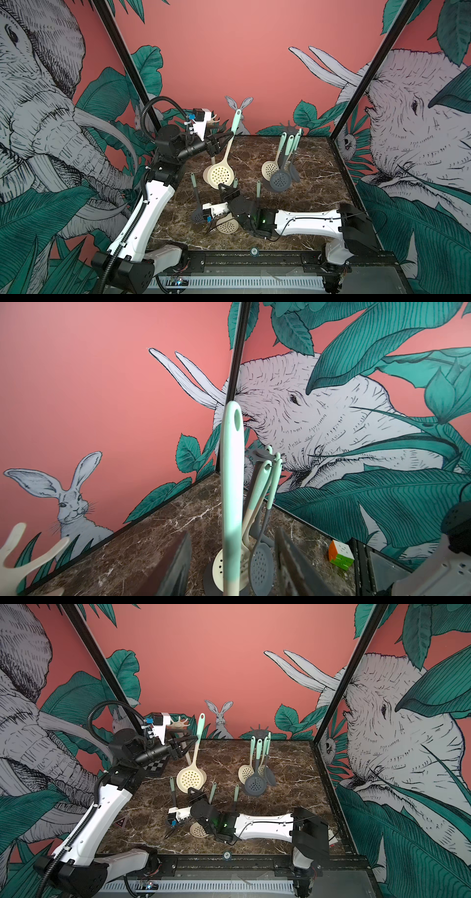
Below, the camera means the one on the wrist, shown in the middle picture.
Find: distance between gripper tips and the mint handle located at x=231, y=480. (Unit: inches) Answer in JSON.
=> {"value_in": 2.0}
